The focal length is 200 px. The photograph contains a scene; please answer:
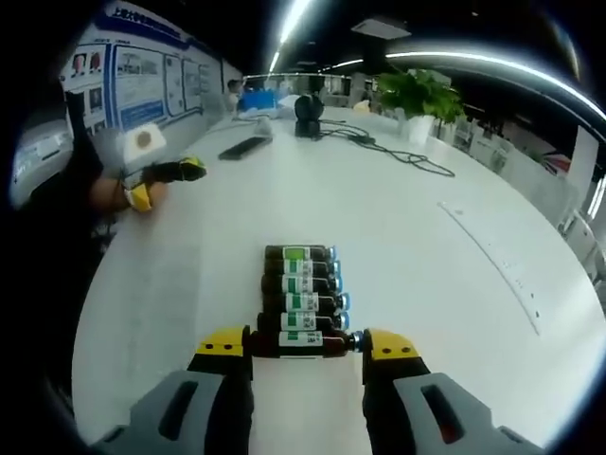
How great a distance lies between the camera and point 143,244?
0.208 metres

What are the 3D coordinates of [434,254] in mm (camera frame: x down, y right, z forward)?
(24, 148, 214)

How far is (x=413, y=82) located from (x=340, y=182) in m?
0.598

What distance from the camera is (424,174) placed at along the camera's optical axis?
0.403 m

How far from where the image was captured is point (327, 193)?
0.307 meters

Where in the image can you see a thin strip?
(494, 267)

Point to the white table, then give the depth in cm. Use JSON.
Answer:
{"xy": [407, 247], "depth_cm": 22.2}

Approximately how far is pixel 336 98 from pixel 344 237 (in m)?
6.203

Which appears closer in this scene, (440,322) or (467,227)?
(440,322)

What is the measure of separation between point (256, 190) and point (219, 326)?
226 millimetres

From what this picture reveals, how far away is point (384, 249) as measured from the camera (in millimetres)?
219

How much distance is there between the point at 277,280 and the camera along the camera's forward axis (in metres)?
0.166

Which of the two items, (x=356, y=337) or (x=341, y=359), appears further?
(x=341, y=359)

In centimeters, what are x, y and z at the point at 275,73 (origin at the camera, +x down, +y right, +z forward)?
(-469.4, -111.8, 439.4)

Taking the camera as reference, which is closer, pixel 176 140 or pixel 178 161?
pixel 178 161

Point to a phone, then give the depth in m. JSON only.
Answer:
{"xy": [244, 147], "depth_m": 0.463}

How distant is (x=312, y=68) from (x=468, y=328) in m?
6.458

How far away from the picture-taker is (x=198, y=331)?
0.447 ft

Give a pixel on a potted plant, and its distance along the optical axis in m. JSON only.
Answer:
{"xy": [421, 95], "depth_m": 0.512}

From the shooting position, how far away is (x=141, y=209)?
0.150 m

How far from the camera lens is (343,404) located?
0.102 metres
